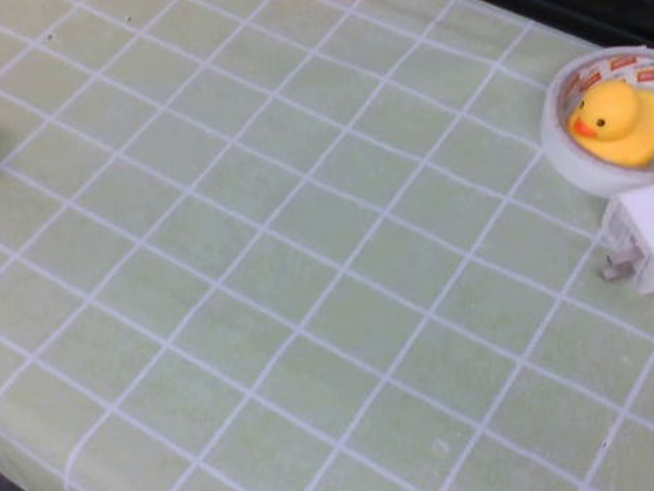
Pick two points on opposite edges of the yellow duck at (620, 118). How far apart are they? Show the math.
Real span ≈ 3.5 cm
Opposite edges: (605, 158), (632, 88)
Span in the image = √((632 - 605)² + (158 - 88)²) = 75 px
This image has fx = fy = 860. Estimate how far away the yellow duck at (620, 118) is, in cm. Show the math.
Distance = focal length × real span / span in the image = 860 × 3.5 / 75 = 40.1 cm
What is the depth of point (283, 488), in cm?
37.0
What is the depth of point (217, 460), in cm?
37.7
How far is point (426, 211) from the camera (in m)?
0.438
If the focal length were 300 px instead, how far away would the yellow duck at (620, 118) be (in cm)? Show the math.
Distance = focal length × real span / span in the image = 300 × 3.5 / 75 = 14.0 cm
